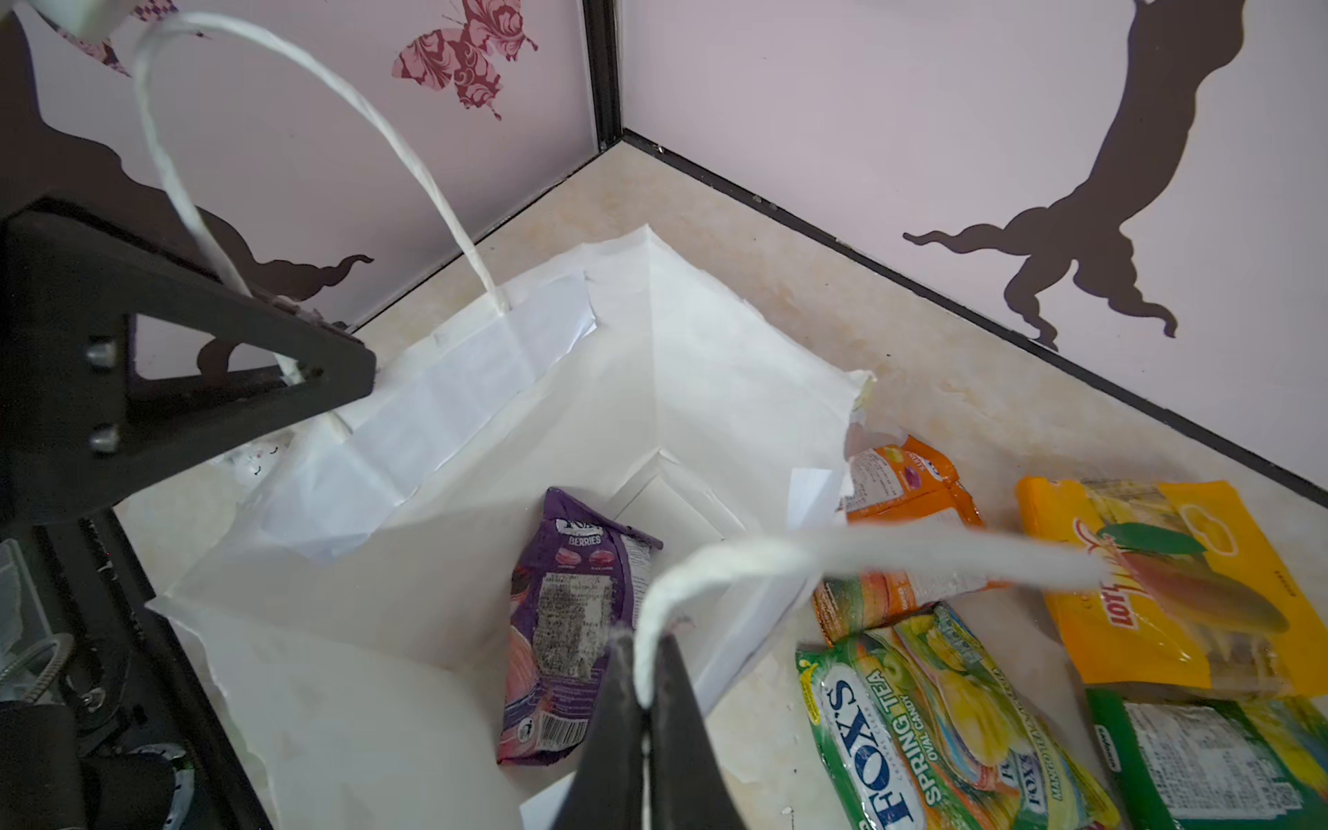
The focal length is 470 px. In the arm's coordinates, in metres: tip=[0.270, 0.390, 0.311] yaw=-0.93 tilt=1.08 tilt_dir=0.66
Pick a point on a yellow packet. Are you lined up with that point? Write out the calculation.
Yellow packet: at (1183, 609)
Where the gripper would land, going straight down: (655, 717)
Gap right in the image ≈ 0.344 m
Gap up in the image ≈ 0.052 m
Image right, in the arm's axes = (cos(yaw), sin(yaw)) = (cos(-0.93), sin(-0.93)) = (0.598, -0.802)
Image up, in the arm's axes = (-sin(yaw), cos(yaw)) = (0.802, 0.598)
Move = gap right × image right + gap up × image up = 0.344 × (0.598, -0.802) + 0.052 × (0.802, 0.598) = (0.247, -0.245) m
New position = tip + move = (0.270, 0.390) + (0.247, -0.245) = (0.517, 0.145) m
Length of the move = √(0.247² + (-0.245)²) = 0.348 m
Lined up (within 0.02 m)? 0.348 ≥ 0.02, so no
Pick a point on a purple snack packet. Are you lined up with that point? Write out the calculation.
Purple snack packet: at (583, 566)
Where the gripper would land, going straight down: (655, 717)
Gap right in the image ≈ -0.046 m
Gap up in the image ≈ 0.078 m
Image right, in the arm's axes = (cos(yaw), sin(yaw)) = (cos(-0.93), sin(-0.93)) = (0.598, -0.802)
Image up, in the arm's axes = (-sin(yaw), cos(yaw)) = (0.802, 0.598)
Move = gap right × image right + gap up × image up = -0.046 × (0.598, -0.802) + 0.078 × (0.802, 0.598) = (0.035, 0.084) m
New position = tip + move = (0.270, 0.390) + (0.035, 0.084) = (0.305, 0.474) m
Length of the move = √(0.035² + 0.084²) = 0.091 m
Lined up (within 0.02 m)? 0.091 ≥ 0.02, so no
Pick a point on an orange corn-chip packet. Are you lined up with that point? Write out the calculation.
Orange corn-chip packet: at (906, 479)
Where the gripper would land, going straight down: (655, 717)
Gap right in the image ≈ 0.211 m
Gap up in the image ≈ 0.152 m
Image right, in the arm's axes = (cos(yaw), sin(yaw)) = (cos(-0.93), sin(-0.93)) = (0.598, -0.802)
Image up, in the arm's axes = (-sin(yaw), cos(yaw)) = (0.802, 0.598)
Move = gap right × image right + gap up × image up = 0.211 × (0.598, -0.802) + 0.152 × (0.802, 0.598) = (0.248, -0.078) m
New position = tip + move = (0.270, 0.390) + (0.248, -0.078) = (0.518, 0.312) m
Length of the move = √(0.248² + (-0.078)²) = 0.260 m
Lined up (within 0.02 m)? 0.260 ≥ 0.02, so no
